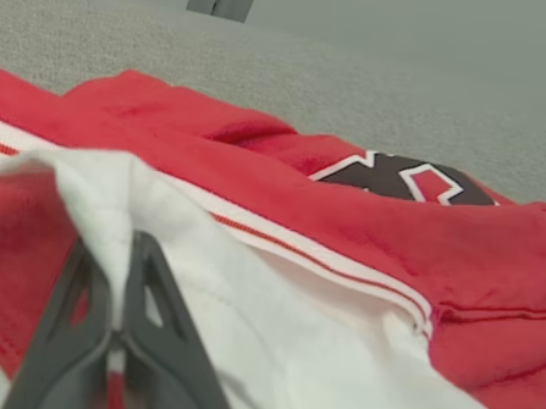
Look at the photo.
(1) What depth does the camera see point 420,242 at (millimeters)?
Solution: 214 mm or so.
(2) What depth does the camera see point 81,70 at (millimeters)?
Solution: 271 mm or so.
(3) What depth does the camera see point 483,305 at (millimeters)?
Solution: 219 mm or so.
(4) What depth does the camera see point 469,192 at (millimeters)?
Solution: 249 mm or so.
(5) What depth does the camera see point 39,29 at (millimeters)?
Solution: 289 mm or so.
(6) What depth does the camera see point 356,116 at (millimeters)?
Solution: 340 mm or so.
